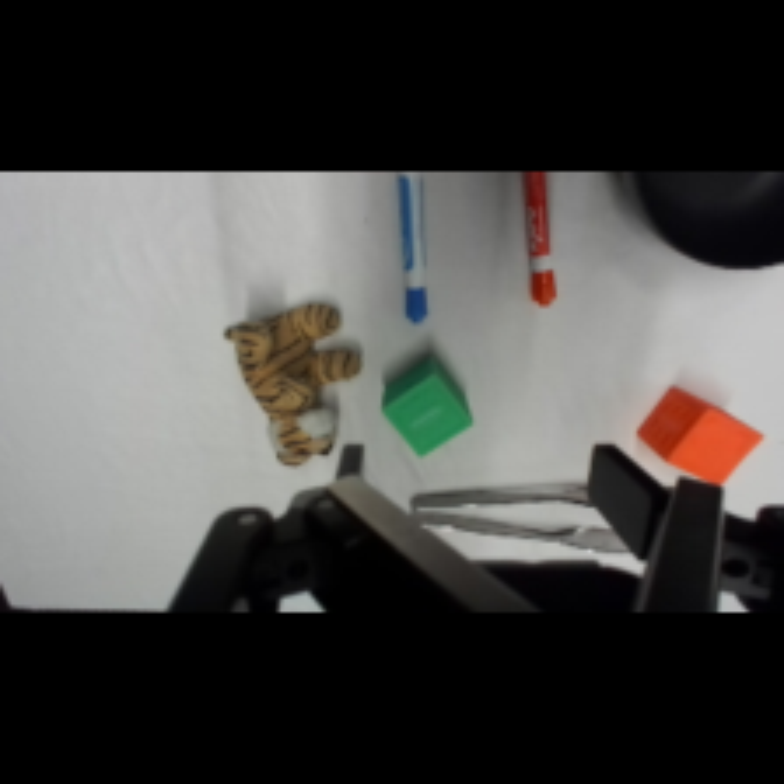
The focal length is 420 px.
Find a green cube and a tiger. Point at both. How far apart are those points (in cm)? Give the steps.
Green cube: at (425, 404), depth: about 33.9 cm
Tiger: at (292, 372), depth: about 34.5 cm
Gap in the image plane: about 11.1 cm
Depth gap = 34.5 - 33.9 = 0.6 cm
Total distance = sqrt(gap in the image plane^2 + depth gap^2) = sqrt(11.1^2 + 0.6^2) = 11.1 cm
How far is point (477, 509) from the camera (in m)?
0.430
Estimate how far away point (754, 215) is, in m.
0.317
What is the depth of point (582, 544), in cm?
43.2
